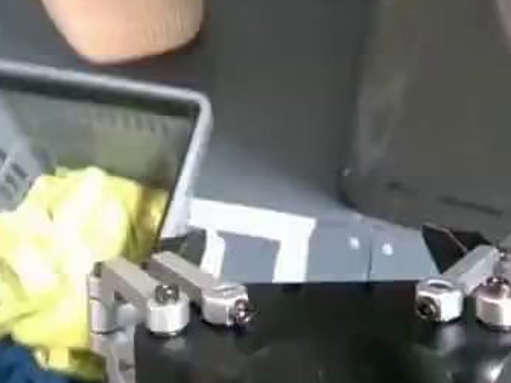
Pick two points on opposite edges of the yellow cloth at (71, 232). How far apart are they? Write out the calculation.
Actual size ≈ 21.6 cm
Edge pixels: (30, 346), (95, 168)
Apparent size = √((95 − 30)² + (346 − 168)²) = 189 px
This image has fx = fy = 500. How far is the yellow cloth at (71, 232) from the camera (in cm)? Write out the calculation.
Depth = focal length × actual size ÷ apparent size = 500 × 21.6 ÷ 189 = 57.1 cm
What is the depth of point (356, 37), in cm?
93.4
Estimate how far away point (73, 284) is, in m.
0.56
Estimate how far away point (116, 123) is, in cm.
59.2
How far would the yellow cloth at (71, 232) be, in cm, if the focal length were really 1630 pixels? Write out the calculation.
Depth = focal length × actual size ÷ apparent size = 1630 × 21.6 ÷ 189 = 186.3 cm
